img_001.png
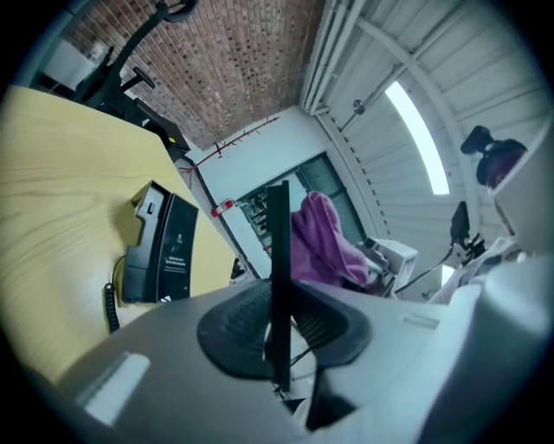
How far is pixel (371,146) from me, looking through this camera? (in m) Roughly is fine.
1.6 m
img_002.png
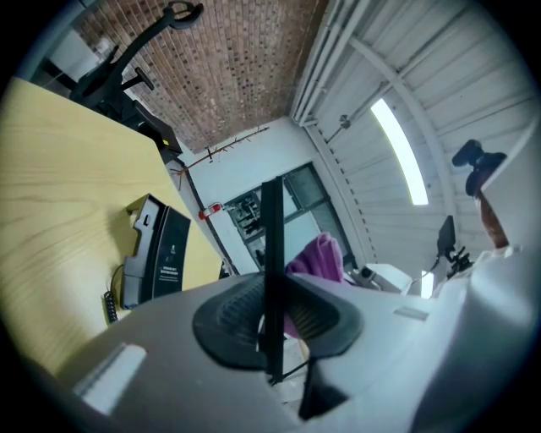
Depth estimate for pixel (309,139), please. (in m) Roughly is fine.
2.4 m
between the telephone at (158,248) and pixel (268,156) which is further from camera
pixel (268,156)
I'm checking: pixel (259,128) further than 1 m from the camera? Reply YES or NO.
YES
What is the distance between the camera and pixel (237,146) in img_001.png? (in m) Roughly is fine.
2.2 m
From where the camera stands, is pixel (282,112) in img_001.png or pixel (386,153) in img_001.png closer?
pixel (386,153) in img_001.png
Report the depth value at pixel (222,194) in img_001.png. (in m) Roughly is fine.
2.3 m
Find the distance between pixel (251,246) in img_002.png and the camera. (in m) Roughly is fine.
2.5 m
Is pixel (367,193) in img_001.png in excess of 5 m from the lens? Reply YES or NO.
NO
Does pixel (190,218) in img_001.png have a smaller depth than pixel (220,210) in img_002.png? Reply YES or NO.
YES
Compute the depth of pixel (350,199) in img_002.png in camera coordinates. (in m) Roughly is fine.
2.3 m
